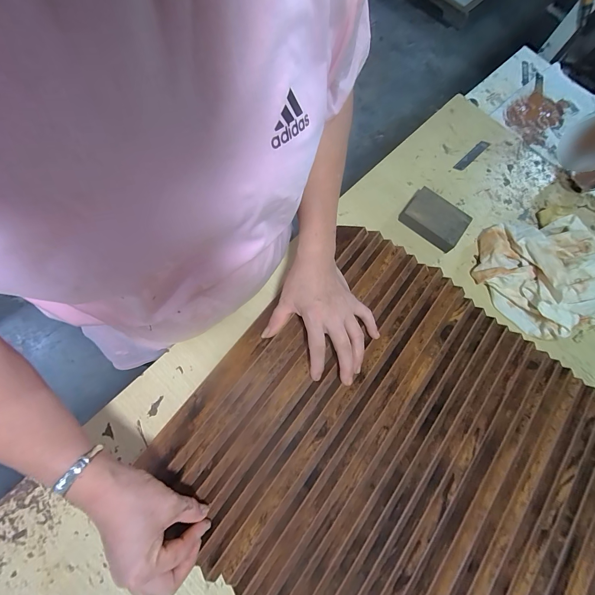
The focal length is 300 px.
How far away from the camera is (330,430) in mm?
373

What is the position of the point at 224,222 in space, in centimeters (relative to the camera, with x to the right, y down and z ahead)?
(-5.7, -5.8, 23.4)

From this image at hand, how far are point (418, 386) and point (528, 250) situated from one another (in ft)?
0.939

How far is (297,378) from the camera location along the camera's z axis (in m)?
0.388

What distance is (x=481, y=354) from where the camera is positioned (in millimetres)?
415

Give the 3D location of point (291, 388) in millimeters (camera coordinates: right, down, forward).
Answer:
(-7, 116, 384)

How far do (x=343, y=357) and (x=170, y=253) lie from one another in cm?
23.7

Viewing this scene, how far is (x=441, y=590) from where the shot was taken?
334mm

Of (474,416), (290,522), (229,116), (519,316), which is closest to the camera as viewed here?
(229,116)

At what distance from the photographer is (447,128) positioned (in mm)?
601

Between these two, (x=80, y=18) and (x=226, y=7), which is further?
(x=226, y=7)

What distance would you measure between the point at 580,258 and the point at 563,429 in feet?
0.858

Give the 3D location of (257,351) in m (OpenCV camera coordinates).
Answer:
(-0.053, 0.071, 0.395)

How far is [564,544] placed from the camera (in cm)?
35.6

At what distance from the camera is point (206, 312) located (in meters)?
0.354

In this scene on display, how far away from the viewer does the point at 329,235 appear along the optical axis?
39.3cm

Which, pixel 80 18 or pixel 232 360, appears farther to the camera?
pixel 232 360

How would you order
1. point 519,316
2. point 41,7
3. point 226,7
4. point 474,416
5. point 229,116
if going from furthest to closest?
point 519,316
point 474,416
point 229,116
point 226,7
point 41,7

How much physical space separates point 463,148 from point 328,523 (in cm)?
66.8

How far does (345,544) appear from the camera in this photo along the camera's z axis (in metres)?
0.341

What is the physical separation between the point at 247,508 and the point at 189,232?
1.032 feet

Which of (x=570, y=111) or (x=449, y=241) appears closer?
(x=449, y=241)

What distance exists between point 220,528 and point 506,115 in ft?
2.915
